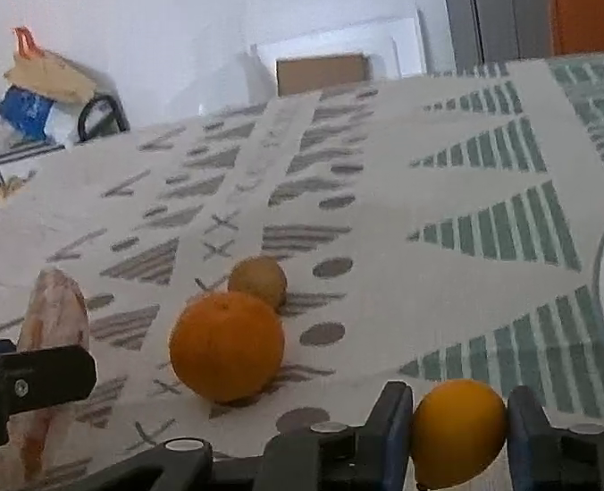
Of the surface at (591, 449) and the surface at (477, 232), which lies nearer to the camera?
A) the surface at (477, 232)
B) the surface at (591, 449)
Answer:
B) the surface at (591, 449)
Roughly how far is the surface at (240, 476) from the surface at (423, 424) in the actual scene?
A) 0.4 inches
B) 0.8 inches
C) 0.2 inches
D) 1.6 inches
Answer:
D) 1.6 inches
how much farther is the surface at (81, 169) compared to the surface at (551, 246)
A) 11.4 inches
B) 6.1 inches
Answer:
A) 11.4 inches
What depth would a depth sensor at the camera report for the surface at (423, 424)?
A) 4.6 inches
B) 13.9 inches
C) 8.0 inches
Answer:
A) 4.6 inches
